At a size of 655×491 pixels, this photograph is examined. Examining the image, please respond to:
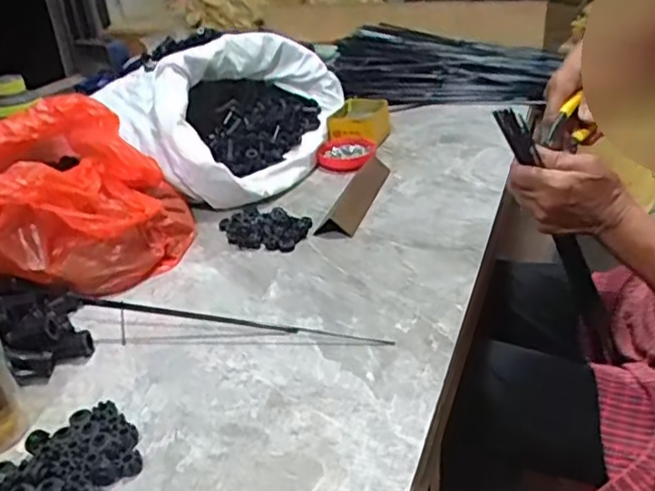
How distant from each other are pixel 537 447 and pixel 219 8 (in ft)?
6.44

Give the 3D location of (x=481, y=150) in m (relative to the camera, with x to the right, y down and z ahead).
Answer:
(0.238, -0.147, 0.978)

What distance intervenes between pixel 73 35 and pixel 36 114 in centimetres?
209.2

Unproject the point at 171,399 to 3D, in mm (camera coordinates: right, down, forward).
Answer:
(-134, 133, 545)

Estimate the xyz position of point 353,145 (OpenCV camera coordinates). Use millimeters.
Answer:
(41, -157, 992)

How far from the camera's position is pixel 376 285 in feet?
2.20

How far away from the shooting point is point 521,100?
3.774 feet

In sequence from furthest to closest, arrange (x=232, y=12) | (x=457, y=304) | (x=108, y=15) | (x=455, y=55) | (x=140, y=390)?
1. (x=108, y=15)
2. (x=232, y=12)
3. (x=455, y=55)
4. (x=457, y=304)
5. (x=140, y=390)

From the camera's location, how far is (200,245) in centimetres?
78.2

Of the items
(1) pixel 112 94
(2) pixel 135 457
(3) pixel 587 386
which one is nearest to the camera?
(2) pixel 135 457

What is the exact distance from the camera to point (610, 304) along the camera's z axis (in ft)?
2.82

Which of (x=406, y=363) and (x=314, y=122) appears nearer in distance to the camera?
(x=406, y=363)

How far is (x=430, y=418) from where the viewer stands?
496 millimetres

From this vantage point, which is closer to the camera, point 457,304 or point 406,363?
point 406,363

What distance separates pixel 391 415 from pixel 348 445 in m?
0.04

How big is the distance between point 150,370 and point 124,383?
26 mm

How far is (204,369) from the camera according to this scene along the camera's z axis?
22.70 inches

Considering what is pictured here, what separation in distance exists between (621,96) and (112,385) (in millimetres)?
675

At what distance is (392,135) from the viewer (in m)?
1.03

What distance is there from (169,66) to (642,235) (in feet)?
2.10

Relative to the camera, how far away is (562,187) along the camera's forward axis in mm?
624

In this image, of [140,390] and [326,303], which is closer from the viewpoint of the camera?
[140,390]

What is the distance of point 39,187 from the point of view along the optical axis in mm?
643
